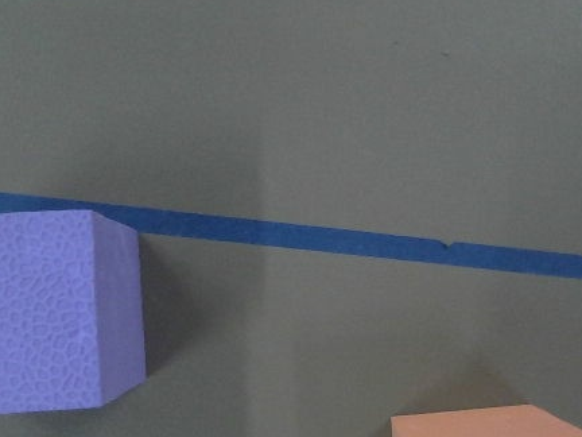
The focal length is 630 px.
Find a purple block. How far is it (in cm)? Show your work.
Position in the image: (27, 308)
Edges: (19, 214), (30, 410)
Apparent size = sqrt((30 - 19)**2 + (410 - 214)**2) = 196 px
True size ~ 6.0 cm
Depth = focal length * true size / apparent size = 630 * 6.0 / 196 = 19.3 cm
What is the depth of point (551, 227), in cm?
26.1
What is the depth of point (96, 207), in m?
0.249
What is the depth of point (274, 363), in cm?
25.5
